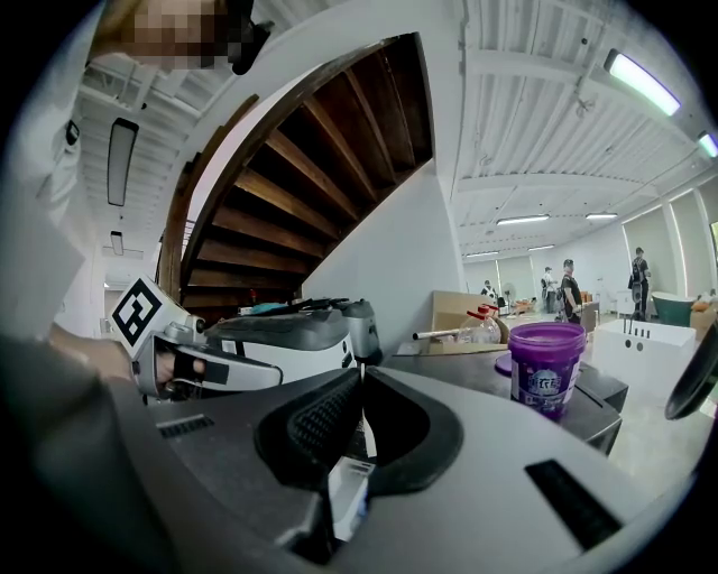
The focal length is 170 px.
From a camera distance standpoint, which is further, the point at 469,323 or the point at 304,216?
the point at 304,216

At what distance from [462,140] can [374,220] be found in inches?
45.32

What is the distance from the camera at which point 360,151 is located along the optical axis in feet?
3.753

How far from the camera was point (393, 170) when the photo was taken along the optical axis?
1.460m

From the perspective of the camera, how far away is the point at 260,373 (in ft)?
0.473

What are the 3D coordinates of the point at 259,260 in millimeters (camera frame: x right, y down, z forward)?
(-906, -216, 1349)

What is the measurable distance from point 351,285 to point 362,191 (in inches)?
37.72

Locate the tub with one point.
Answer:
(546, 367)

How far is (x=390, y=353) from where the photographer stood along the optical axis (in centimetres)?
169.9

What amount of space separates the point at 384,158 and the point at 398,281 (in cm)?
113.5

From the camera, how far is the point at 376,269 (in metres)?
1.741

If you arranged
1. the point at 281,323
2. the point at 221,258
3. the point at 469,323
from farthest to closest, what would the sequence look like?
1. the point at 221,258
2. the point at 469,323
3. the point at 281,323

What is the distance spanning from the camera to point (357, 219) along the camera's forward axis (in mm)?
1725

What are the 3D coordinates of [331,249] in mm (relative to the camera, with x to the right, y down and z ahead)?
(-355, -402, 1862)

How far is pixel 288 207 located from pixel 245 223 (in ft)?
1.072

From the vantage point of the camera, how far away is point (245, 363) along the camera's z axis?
13.7 cm

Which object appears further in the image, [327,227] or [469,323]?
[327,227]

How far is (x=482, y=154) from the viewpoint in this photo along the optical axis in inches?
56.94
